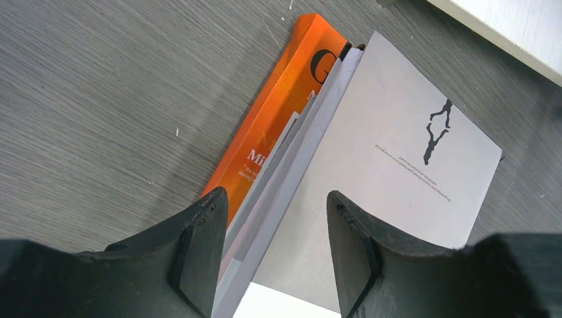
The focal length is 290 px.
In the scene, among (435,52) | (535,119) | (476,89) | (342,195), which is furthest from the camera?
(535,119)

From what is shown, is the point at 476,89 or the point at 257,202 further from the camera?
the point at 476,89

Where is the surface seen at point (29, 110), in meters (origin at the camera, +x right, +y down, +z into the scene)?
(-0.185, -0.037, 0.208)

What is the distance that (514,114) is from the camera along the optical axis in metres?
0.436

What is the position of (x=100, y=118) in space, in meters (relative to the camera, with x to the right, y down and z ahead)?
(-0.144, -0.033, 0.226)

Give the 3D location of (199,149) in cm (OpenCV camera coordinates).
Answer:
(-7.3, -1.0, 25.9)

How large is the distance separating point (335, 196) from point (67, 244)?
8.76 inches

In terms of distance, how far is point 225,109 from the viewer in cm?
26.4

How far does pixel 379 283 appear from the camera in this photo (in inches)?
2.77

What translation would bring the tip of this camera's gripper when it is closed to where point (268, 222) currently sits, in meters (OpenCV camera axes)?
(-0.005, 0.022, 0.035)

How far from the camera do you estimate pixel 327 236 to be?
0.618 feet

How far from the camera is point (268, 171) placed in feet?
0.838

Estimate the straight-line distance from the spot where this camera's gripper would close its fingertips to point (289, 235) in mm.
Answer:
41

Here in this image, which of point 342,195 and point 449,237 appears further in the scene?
point 449,237

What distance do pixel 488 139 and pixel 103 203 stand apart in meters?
0.332

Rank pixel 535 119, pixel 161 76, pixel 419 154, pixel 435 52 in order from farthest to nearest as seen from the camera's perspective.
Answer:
pixel 535 119 → pixel 435 52 → pixel 161 76 → pixel 419 154

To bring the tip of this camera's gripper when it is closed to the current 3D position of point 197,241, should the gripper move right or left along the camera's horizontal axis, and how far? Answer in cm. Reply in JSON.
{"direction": "left", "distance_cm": 2.5}

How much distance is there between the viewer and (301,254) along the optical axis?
182 millimetres

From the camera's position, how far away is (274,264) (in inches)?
6.86

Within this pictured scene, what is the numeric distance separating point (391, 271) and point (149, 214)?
231mm

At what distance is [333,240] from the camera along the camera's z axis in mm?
130

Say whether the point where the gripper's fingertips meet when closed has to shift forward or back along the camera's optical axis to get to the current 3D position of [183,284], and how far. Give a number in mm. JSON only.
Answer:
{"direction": "back", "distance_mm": 67}

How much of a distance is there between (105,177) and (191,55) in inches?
4.93

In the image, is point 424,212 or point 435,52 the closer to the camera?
point 424,212

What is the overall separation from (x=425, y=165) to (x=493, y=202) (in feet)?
1.004

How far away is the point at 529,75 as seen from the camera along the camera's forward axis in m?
0.442
